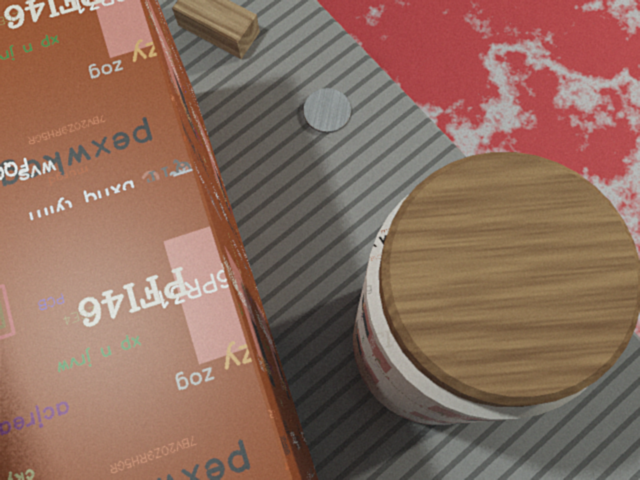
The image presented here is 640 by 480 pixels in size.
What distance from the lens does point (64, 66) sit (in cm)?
18.1

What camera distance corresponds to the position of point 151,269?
0.549 feet

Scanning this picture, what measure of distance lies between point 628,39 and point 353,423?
92.3cm

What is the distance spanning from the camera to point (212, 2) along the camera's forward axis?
347 millimetres

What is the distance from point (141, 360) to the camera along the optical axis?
0.531ft

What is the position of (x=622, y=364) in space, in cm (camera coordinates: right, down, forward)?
(13.3, 5.5, 31.7)

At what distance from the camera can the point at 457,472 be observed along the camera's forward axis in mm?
307

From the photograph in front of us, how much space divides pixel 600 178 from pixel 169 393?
3.064 ft

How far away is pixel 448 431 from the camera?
31.1cm

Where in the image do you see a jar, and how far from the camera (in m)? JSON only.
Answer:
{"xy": [495, 292], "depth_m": 0.178}

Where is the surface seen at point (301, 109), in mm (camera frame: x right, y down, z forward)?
(-9, -64, 351)

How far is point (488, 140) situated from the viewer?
100.4 centimetres

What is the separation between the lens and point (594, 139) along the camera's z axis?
39.45 inches

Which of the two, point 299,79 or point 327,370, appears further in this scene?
point 299,79

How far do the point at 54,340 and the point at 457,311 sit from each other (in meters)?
0.095

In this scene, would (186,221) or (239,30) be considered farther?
(239,30)

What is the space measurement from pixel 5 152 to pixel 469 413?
13.4cm

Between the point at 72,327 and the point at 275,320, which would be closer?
the point at 72,327
